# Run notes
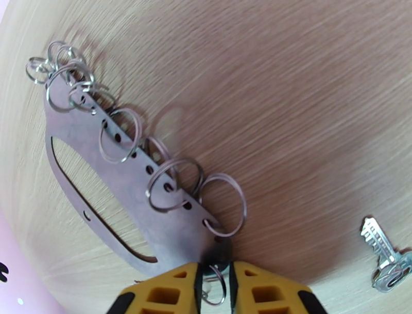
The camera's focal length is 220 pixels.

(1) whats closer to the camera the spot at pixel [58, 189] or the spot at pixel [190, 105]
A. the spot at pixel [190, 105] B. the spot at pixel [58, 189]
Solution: A
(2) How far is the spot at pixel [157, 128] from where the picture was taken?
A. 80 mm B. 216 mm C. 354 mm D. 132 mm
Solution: A
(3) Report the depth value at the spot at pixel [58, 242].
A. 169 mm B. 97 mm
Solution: A
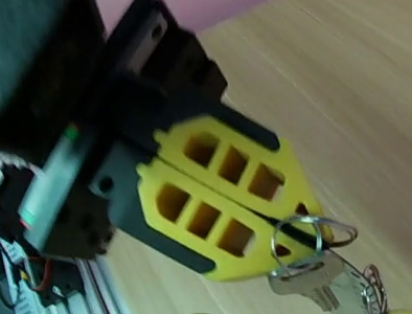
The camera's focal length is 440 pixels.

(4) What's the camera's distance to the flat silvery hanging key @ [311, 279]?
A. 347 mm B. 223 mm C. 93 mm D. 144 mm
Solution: D
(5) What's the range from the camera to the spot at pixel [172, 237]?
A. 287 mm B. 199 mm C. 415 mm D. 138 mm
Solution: D
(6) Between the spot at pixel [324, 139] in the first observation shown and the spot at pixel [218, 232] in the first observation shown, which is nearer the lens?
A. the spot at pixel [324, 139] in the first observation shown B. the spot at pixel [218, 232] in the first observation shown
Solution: A
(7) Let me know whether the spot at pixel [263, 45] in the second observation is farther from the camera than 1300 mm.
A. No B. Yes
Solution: A
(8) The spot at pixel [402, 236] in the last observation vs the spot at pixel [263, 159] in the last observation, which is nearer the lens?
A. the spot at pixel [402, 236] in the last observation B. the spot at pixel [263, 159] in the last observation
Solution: B
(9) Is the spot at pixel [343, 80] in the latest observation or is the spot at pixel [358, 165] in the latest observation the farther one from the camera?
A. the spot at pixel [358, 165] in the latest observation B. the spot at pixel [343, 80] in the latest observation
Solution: B
